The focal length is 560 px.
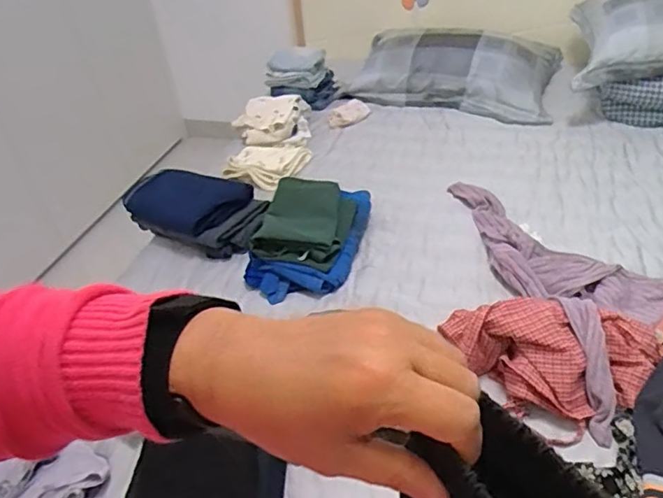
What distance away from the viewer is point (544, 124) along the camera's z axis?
69.44 inches

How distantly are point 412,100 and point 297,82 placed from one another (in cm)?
41.6

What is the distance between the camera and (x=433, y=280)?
1.233 m

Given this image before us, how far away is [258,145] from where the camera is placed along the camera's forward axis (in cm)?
178.2

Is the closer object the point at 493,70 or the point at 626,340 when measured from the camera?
the point at 626,340

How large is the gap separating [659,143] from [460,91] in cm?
64.0

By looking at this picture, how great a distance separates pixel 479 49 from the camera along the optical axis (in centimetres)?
186.2

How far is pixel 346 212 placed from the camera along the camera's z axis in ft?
4.337

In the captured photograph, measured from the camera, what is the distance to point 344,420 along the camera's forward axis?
0.225m

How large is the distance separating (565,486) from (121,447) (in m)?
0.898

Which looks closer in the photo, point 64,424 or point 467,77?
point 64,424

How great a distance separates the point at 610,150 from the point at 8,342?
5.505 ft

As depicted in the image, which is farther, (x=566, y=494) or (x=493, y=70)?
(x=493, y=70)

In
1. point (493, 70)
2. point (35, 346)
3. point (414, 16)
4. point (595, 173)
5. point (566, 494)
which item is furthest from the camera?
point (414, 16)

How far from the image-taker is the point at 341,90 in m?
1.992

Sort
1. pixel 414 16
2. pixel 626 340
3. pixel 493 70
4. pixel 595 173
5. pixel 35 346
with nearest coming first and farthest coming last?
pixel 35 346 → pixel 626 340 → pixel 595 173 → pixel 493 70 → pixel 414 16

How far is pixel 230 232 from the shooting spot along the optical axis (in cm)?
135.8

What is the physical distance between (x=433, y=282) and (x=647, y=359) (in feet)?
1.475

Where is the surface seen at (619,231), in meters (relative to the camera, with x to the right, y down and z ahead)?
(0.698, -0.043, 1.309)

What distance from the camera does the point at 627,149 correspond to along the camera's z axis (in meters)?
1.586

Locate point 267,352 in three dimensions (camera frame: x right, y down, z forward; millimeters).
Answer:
(-28, 46, 250)

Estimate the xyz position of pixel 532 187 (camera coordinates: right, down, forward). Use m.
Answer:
(0.545, -0.168, 1.482)

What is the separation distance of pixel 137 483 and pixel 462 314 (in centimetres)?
62.6
